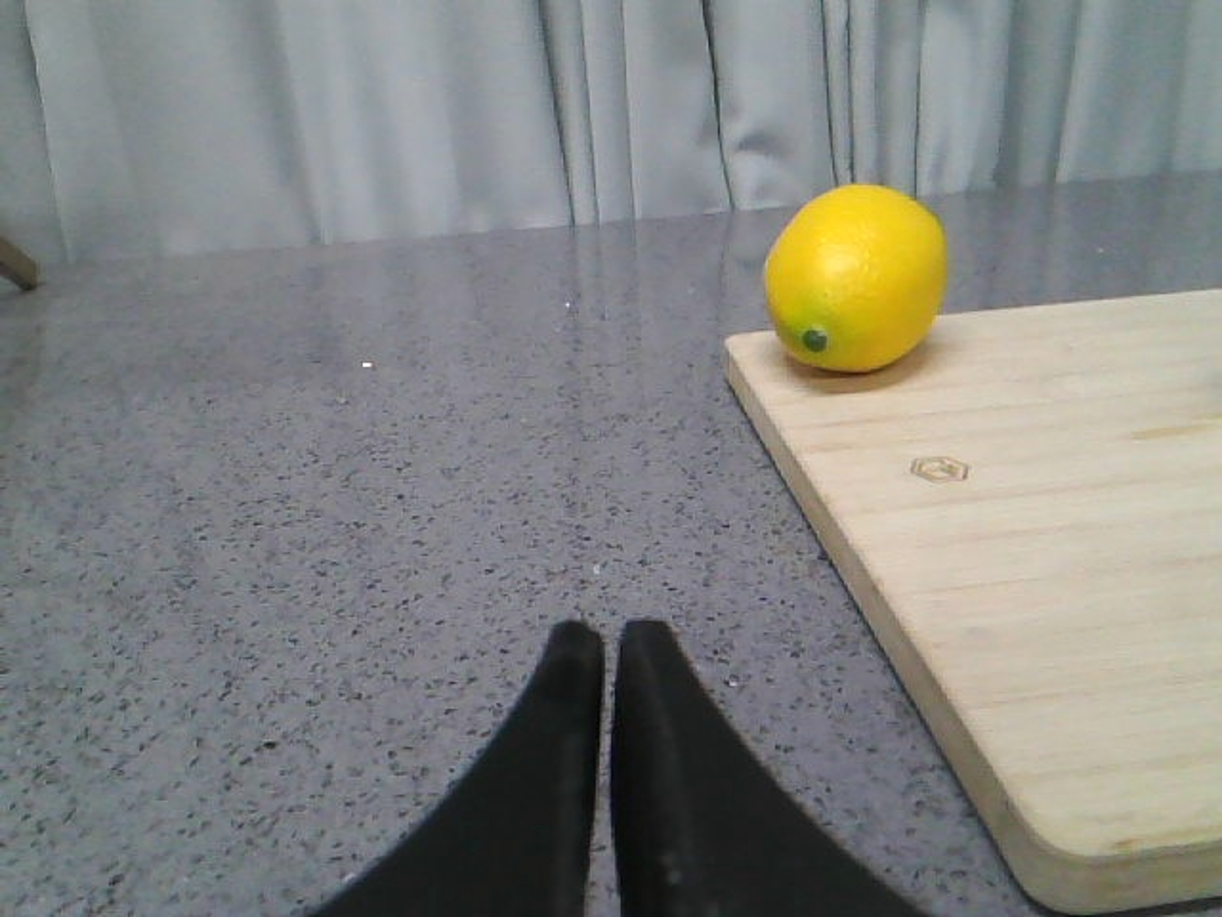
The lemon measures 2.6 inches across.
The lemon has a depth from the camera of 13.0 inches.
